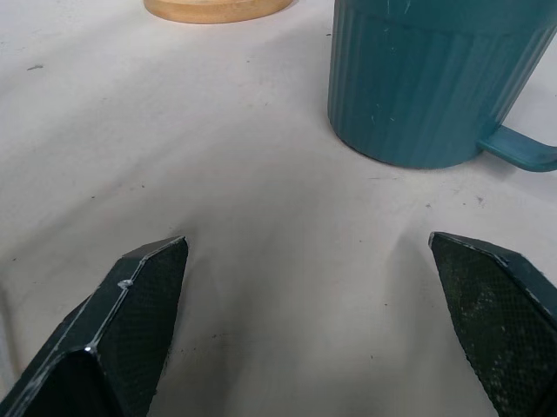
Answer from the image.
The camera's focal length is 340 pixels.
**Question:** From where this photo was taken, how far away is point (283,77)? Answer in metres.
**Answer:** 0.180 metres

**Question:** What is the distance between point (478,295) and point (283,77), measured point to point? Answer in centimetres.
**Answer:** 14.2 centimetres

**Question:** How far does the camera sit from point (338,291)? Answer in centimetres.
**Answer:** 10.0 centimetres

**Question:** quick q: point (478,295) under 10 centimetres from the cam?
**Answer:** yes

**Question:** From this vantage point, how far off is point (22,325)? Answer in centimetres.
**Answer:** 9.5 centimetres

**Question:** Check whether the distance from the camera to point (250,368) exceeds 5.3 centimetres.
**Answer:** yes

